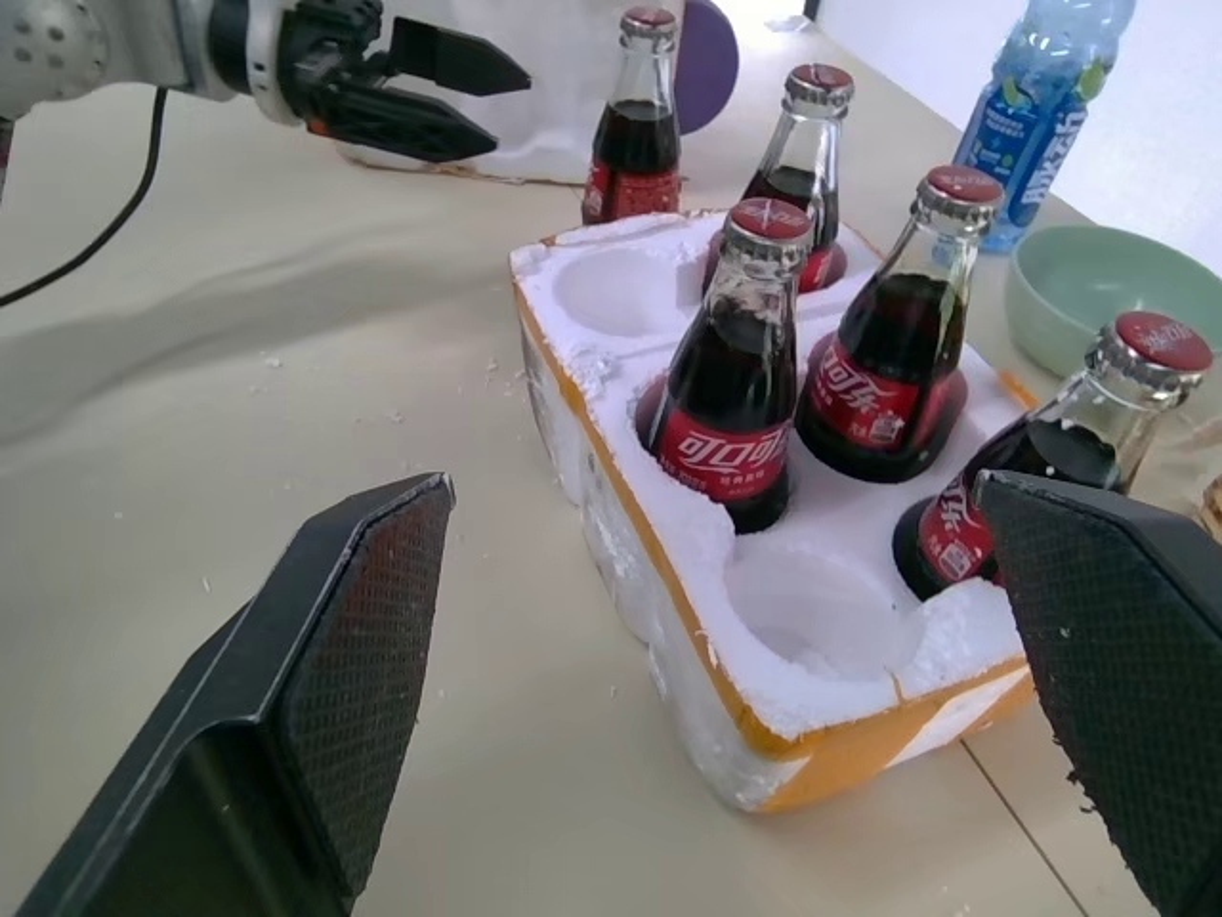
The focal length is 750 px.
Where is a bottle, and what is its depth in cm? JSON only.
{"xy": [884, 396], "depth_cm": 29.5}
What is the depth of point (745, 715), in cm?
22.0
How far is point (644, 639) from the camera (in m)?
0.319
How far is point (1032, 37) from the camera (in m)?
0.504
